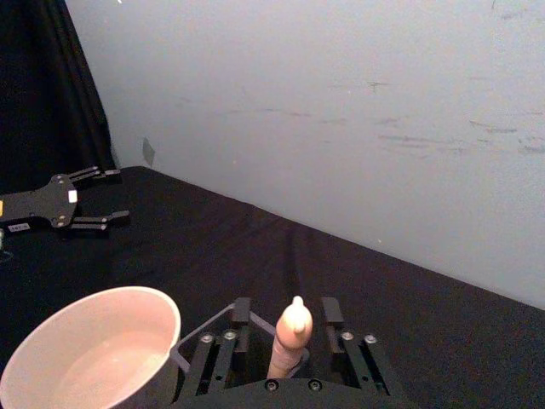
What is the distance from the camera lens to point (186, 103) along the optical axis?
0.65m

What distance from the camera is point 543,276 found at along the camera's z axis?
0.34 m

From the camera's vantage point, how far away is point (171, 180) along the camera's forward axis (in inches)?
30.35

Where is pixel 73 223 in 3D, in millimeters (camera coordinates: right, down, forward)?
(-213, 20, 360)

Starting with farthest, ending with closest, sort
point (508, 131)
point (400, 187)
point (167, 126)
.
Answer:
1. point (167, 126)
2. point (400, 187)
3. point (508, 131)

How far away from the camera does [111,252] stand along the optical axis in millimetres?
523

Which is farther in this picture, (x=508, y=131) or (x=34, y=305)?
(x=34, y=305)

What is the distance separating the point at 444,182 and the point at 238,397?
1.142ft

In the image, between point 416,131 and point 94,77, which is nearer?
point 416,131

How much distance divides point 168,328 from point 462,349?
10.88 inches

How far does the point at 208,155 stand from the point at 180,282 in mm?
300

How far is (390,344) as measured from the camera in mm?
331

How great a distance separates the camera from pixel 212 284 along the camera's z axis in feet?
1.43

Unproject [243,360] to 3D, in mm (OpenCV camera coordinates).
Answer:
(-10, 60, 129)

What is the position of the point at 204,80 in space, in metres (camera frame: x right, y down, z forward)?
(-0.115, -0.217, 0.584)

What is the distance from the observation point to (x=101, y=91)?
88.9cm

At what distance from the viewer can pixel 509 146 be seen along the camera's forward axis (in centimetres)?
31.3

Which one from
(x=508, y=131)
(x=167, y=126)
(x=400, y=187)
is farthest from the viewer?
(x=167, y=126)

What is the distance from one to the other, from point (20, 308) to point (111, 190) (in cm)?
37.4

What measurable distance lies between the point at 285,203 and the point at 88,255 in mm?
322

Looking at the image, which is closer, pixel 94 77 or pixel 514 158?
pixel 514 158

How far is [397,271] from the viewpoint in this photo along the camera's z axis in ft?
1.35

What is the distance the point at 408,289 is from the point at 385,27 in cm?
28.8
